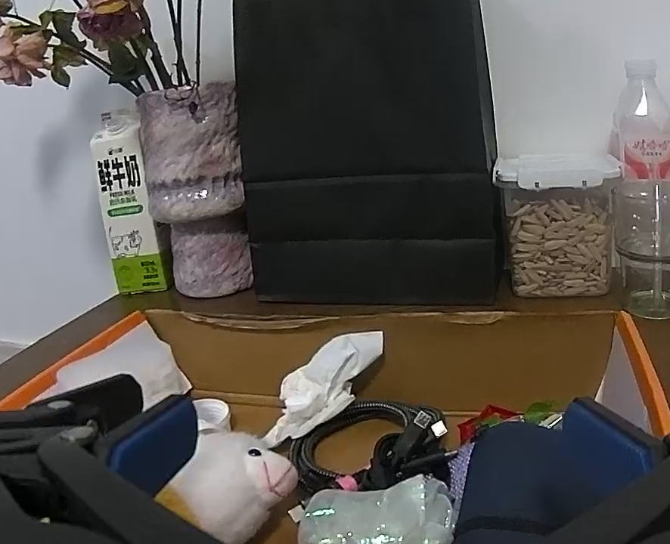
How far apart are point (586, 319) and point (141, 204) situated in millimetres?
536

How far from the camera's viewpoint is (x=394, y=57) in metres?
0.486

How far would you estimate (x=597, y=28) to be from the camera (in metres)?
0.501

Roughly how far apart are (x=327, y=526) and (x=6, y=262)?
978 mm

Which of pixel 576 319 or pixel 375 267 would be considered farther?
pixel 375 267

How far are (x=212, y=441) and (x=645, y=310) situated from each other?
1.232 ft

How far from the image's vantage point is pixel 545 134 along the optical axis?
55.8 cm

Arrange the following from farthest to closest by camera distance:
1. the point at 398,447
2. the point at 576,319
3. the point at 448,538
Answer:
the point at 576,319, the point at 398,447, the point at 448,538

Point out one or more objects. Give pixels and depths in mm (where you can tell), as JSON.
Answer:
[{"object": "glittery clear packet", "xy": [374, 523]}, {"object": "plush toy", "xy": [238, 478], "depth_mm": 243}, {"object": "black cable", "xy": [374, 440]}, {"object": "dark blue pouch", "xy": [510, 486], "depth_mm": 199}, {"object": "black paper bag", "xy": [367, 146], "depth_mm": 521}, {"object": "glass", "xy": [658, 244]}]

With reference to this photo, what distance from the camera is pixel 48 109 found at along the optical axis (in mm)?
791

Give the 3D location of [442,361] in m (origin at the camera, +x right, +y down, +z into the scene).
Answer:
(0.064, 0.054, 0.334)

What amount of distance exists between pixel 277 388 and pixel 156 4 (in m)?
0.462

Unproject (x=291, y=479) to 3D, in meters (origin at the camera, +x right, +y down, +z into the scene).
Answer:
(-0.022, 0.099, 0.256)

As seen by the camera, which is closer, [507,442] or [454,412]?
[507,442]

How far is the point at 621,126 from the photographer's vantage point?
0.485 meters

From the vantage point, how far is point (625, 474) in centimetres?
9.5

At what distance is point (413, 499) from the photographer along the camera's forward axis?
197 mm

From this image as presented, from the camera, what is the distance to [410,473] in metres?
0.253
